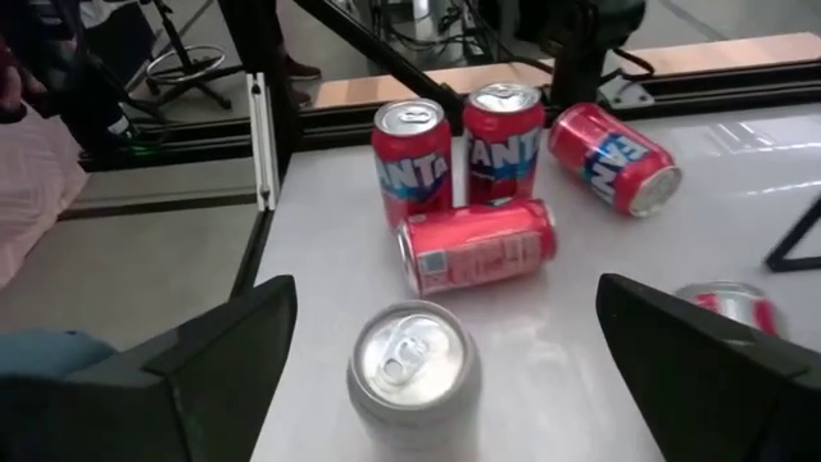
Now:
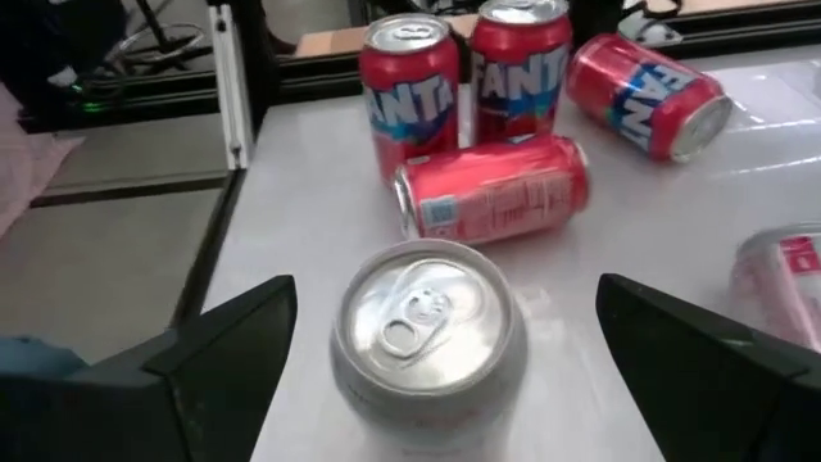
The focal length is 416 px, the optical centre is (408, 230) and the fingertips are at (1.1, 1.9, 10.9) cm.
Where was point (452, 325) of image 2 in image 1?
[429, 363]
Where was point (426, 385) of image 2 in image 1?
[411, 403]
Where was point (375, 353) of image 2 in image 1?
[377, 380]
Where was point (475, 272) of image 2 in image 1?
[447, 325]
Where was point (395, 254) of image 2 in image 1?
[393, 309]
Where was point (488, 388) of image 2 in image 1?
[452, 404]
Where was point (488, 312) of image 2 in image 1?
[454, 354]
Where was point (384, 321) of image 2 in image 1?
[384, 359]
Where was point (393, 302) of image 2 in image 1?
[390, 345]
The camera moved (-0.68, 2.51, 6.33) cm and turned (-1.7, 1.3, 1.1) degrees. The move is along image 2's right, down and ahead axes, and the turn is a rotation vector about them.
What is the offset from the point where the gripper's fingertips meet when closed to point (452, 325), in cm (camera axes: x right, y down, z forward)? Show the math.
Match in image 1: (429, 363)
Lens distortion: small
Without the rotation = (429, 363) rotated by (1.7, -1.3, -1.1) degrees = (422, 349)
Parallax in x = 422 - 452 = -30 px
Pixels from centre = 422 - 408 = 14 px
Depth = (focal length × move right - pixels from centre × move ahead) / parallax = (416 × (-0.68) - 14 × 6.33) / (-30) = (-282.88 - 88.62) / (-30) = -371.5 / (-30) = 12.4 cm
Right of the camera = (x - centre x) × depth / focal length = (452 - 408) × 12.4 / 416 = 1.3 cm
Down from the camera = (y - centre y) × depth / focal length = (325 - 230) × 12.4 / 416 = 2.8 cm
From the fingertips = (right, down, depth) - fingertips = (1.3, 2.8, 12.4) - (1.1, 1.9, 10.9) = (0.2, 0.9, 1.5) cm
Would the fingertips close on that exact spot? maybe
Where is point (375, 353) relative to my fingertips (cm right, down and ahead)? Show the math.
Match in image 1: (377, 380)
Lens distortion: small
Without the rotation = (377, 380) rotated by (1.7, -1.3, -1.1) degrees = (371, 367)
Parallax in y = 367 - 353 = 14 px
Pixels from centre = 367 - 230 = 137 px
Depth = (focal length × move down - pixels from centre × move ahead) / parallax = (416 × 2.51 - 137 × 6.33) / 14 = (1044.16 - 867.21) / 14 = 176.95 / 14 = 12.6 cm
Right of the camera = (x - centre x) × depth / focal length = (375 - 408) × 12.6 / 416 = -1.0 cm
Down from the camera = (y - centre y) × depth / focal length = (353 - 230) × 12.6 / 416 = 3.7 cm
From the fingertips = (right, down, depth) - fingertips = (-1.0, 3.7, 12.6) - (1.1, 1.9, 10.9) = (-2.1, 1.8, 1.7) cm
Would the fingertips close on that exact spot? no
